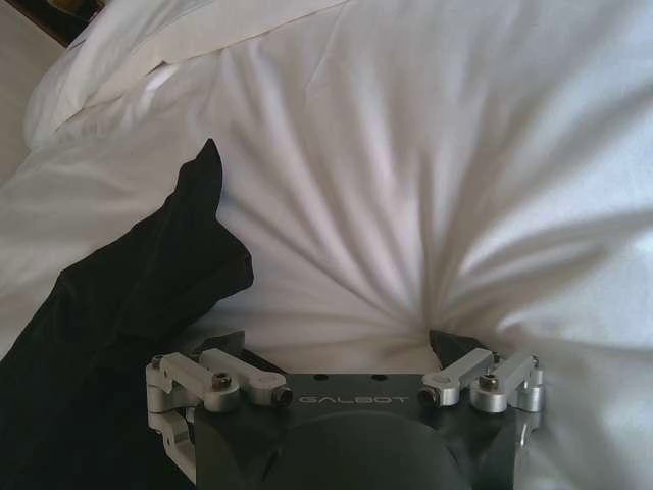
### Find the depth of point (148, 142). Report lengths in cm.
Roughly 43.7 centimeters.

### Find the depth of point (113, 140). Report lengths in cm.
Roughly 54.8 centimeters.

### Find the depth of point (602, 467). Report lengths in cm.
Roughly 14.4 centimeters.

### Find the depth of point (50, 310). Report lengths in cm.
Roughly 34.4 centimeters.

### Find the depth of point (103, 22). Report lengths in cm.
Roughly 61.3 centimeters.

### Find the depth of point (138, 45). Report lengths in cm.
Roughly 52.2 centimeters.

